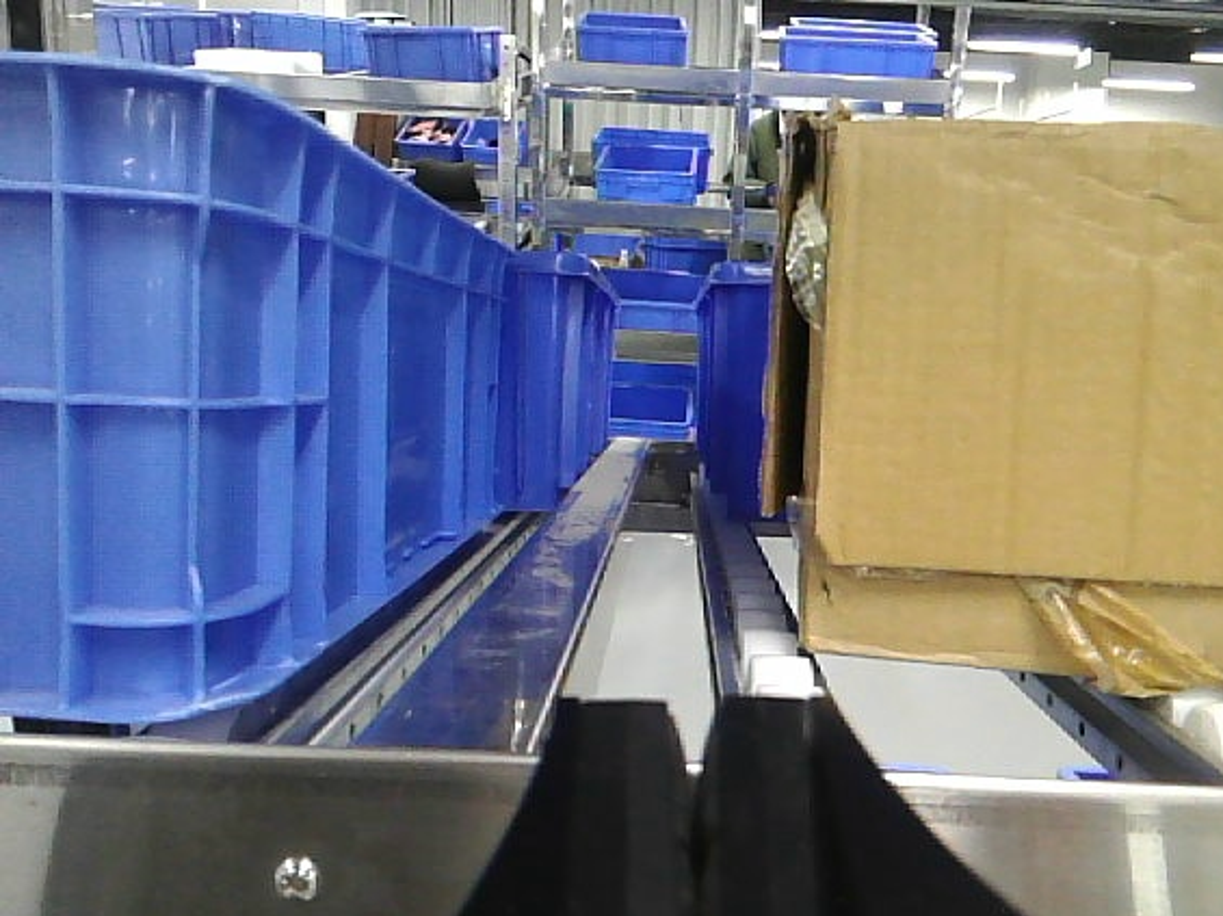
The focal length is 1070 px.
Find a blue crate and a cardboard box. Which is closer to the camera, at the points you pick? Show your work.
Blue crate: pixel (241, 390), depth ≈ 29.6 cm
Cardboard box: pixel (1105, 349), depth ≈ 37.8 cm
Comparison: 29.6 < 37.8
Closer to the camera: blue crate
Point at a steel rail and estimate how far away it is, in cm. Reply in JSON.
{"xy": [284, 888], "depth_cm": 21.9}
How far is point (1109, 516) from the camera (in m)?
0.383
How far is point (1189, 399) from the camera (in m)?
0.378
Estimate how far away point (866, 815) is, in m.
0.091
